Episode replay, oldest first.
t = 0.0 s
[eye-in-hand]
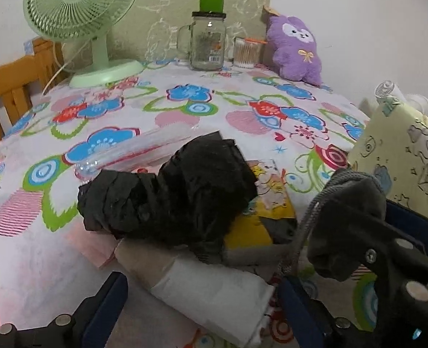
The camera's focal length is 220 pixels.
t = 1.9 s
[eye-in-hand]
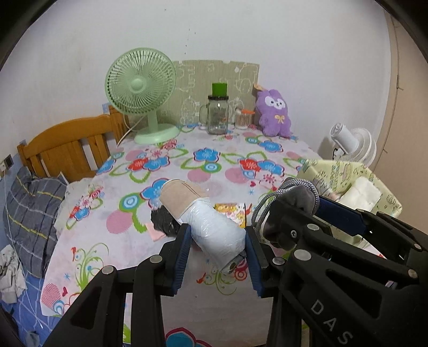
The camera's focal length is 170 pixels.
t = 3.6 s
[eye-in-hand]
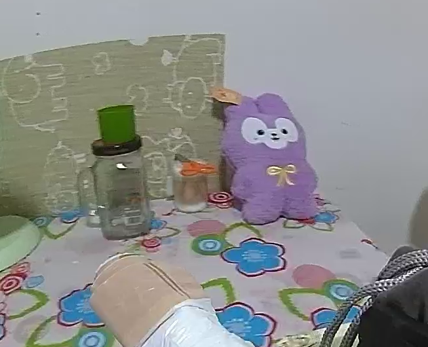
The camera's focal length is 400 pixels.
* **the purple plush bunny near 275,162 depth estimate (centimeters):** 60.2
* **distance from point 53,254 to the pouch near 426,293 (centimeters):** 53.0
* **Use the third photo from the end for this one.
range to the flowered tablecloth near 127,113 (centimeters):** 27.4
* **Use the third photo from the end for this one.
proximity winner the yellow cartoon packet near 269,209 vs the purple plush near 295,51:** yellow cartoon packet
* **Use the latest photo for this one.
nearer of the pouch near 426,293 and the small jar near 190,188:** pouch
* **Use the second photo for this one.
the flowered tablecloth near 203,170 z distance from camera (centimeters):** 38.6
